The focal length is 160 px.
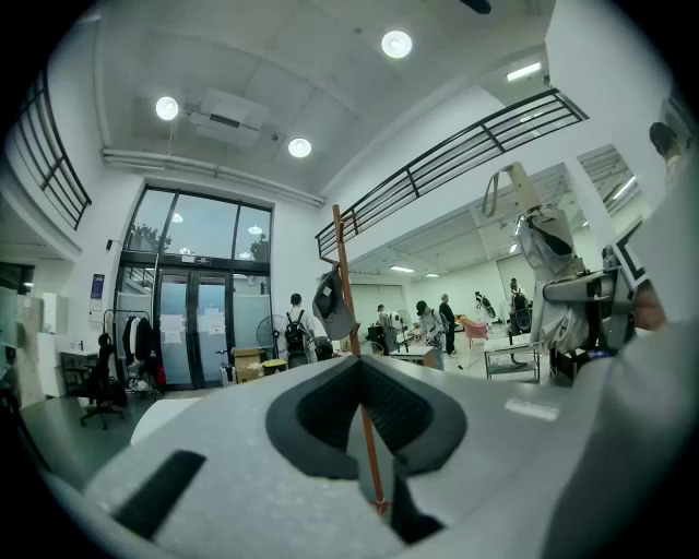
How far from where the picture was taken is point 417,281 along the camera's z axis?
601.3 cm

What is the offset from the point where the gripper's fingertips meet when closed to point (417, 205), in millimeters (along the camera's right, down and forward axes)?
(1044, -1228, 2345)

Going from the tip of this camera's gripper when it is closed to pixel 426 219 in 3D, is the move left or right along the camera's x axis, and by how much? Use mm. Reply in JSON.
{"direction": "right", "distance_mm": 1129}

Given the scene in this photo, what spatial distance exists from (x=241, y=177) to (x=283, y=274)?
9.061ft

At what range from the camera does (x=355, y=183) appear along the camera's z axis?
3.763m

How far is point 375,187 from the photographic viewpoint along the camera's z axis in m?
3.189

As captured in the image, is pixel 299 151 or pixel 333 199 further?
pixel 333 199

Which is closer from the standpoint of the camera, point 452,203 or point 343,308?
point 343,308

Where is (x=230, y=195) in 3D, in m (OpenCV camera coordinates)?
(-3.197, -2.151, 3.475)

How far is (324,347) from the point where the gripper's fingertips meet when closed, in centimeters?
342.4

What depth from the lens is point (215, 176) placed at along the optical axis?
3009 millimetres

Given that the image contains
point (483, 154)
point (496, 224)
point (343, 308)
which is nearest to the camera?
point (343, 308)

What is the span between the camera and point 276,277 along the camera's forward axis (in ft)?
12.057

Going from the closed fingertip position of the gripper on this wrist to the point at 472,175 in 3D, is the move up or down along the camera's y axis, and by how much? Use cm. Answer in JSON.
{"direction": "up", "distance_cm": 153.0}

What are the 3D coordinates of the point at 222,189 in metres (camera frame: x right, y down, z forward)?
(-3.272, -2.219, 3.188)

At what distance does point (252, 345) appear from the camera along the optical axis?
319.1 centimetres

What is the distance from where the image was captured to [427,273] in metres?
5.405

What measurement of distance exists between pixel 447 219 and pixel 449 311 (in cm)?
221.0

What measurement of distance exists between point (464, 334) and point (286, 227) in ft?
19.430

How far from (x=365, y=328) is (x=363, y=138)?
210.59 inches

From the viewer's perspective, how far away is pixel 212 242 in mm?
3138

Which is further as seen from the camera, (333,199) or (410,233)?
(333,199)

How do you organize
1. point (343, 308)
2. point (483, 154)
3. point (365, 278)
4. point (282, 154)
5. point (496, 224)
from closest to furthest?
1. point (343, 308)
2. point (483, 154)
3. point (496, 224)
4. point (282, 154)
5. point (365, 278)

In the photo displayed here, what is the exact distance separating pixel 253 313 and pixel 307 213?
10.238ft

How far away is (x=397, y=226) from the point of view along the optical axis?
8.875ft

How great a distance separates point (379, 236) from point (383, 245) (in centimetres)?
18.0

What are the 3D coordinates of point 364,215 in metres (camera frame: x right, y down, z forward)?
(0.238, -1.325, 3.364)
